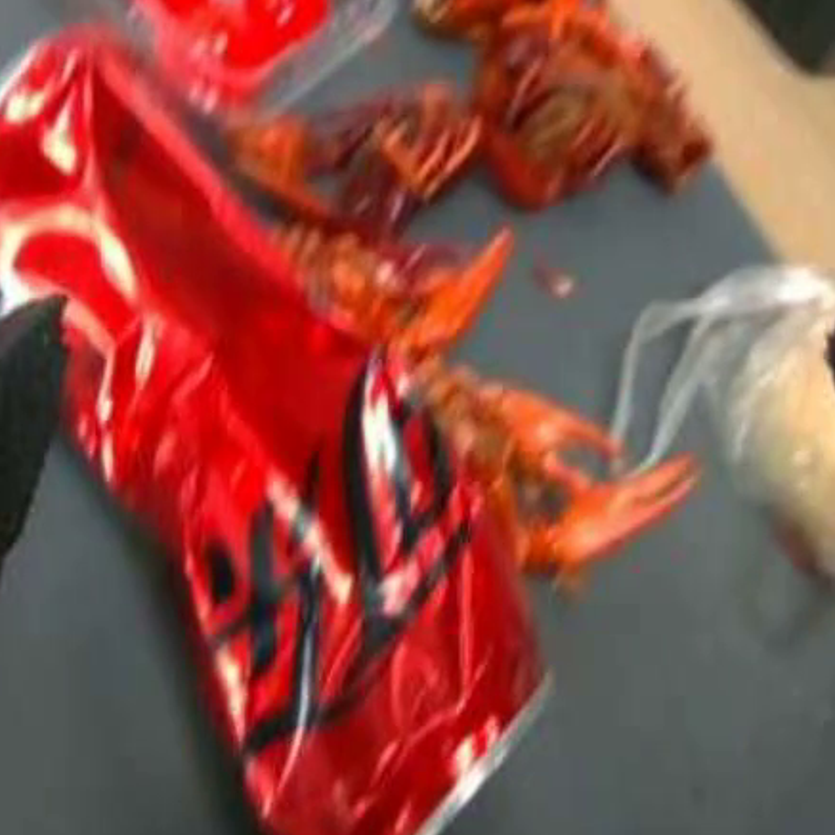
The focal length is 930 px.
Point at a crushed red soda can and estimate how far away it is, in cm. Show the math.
Location: (356, 604)
Endpoints: (138, 515), (401, 367)
Span in pixels = √((401 − 138)² + (515 − 367)²) = 302 px
Real span ≈ 5.4 cm
Distance from the camera = focal length × real span / span in pixels = 930 × 5.4 / 302 = 16.6 cm
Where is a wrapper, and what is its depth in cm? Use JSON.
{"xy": [757, 346], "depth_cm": 30.4}
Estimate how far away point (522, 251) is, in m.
0.32
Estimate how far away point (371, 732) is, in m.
0.15
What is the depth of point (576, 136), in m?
0.33
